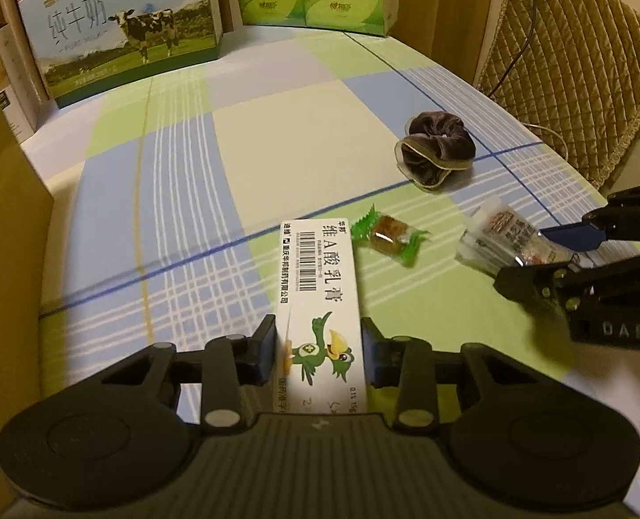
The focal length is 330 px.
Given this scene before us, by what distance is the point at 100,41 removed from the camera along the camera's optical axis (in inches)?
11.80

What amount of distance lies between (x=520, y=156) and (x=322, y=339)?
25.7cm

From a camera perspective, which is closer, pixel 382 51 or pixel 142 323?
pixel 142 323

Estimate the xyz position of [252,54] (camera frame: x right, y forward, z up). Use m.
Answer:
(-0.093, 0.386, 0.282)

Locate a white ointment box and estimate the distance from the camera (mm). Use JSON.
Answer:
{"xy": [320, 290], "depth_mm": 155}

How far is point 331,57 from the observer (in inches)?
14.62

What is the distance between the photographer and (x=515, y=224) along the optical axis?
178 mm

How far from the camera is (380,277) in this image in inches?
7.64

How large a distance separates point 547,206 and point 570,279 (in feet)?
0.446

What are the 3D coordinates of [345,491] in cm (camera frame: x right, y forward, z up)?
(0.4, 4.4, -3.8)

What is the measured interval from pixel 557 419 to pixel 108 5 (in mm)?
528

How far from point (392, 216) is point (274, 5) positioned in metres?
0.455

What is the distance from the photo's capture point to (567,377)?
0.147 meters

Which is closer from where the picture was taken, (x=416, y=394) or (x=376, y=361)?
(x=416, y=394)

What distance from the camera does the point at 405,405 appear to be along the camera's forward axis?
0.218 feet

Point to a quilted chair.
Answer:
(582, 68)

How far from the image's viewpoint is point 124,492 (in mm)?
37

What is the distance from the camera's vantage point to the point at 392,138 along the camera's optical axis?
0.269 metres

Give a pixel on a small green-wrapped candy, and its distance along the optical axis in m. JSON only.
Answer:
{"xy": [389, 235], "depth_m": 0.195}

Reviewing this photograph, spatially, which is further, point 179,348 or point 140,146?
point 140,146
